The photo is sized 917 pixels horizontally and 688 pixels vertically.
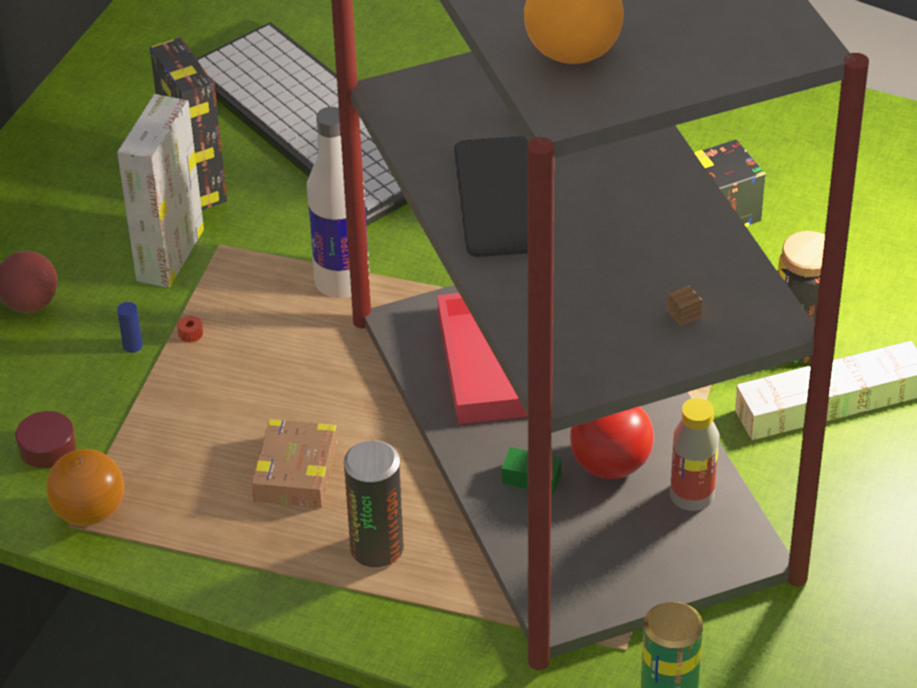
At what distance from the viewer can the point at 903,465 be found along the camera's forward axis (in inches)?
102.42

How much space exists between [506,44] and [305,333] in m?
0.75

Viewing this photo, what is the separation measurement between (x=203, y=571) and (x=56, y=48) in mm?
832

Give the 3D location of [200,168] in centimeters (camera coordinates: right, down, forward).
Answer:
(-28.6, -19.4, 285.3)

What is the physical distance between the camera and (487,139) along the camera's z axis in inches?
96.57

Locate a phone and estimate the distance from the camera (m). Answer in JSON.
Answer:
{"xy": [494, 195], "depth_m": 2.395}

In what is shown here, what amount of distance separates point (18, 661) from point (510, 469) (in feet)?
3.75

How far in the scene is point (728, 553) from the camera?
2498 millimetres

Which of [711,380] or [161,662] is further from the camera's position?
[161,662]

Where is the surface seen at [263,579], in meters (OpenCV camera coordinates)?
(-0.191, 0.230, 2.512)

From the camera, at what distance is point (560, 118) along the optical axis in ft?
6.57

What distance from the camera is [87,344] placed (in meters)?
2.75

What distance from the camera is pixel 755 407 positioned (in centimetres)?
261.1

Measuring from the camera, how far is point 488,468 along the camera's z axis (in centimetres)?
258.4

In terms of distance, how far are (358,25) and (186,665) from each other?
90.7 centimetres

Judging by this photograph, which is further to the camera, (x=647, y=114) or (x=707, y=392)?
(x=707, y=392)

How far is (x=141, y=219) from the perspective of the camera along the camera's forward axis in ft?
9.00

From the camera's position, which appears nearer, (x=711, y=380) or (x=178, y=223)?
(x=711, y=380)
